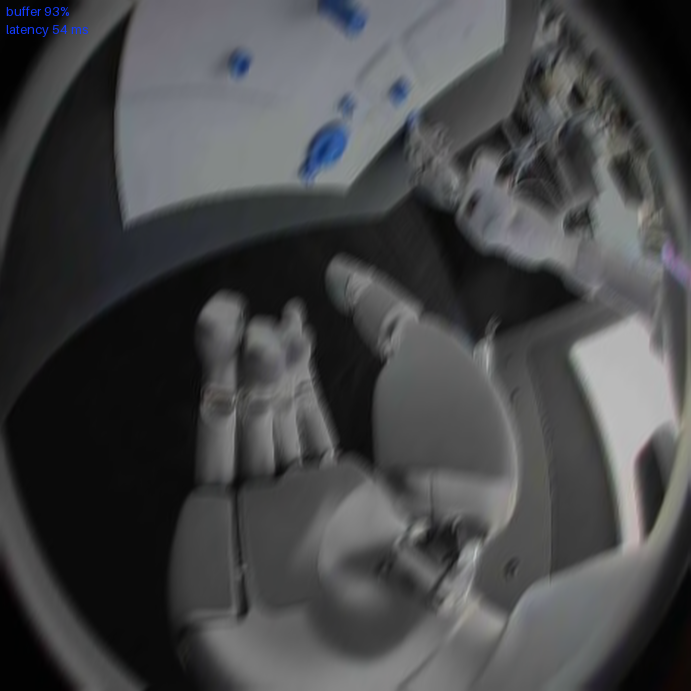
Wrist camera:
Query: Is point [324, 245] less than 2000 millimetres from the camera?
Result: yes
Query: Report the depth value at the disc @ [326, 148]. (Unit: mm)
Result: 207
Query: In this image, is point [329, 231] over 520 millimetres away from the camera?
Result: yes
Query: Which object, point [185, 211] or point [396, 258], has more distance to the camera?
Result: point [396, 258]
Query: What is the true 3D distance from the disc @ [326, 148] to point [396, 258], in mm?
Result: 1424
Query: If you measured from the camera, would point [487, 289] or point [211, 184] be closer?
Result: point [211, 184]
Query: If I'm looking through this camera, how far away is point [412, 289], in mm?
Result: 1634
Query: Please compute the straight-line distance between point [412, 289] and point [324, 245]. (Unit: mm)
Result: 927
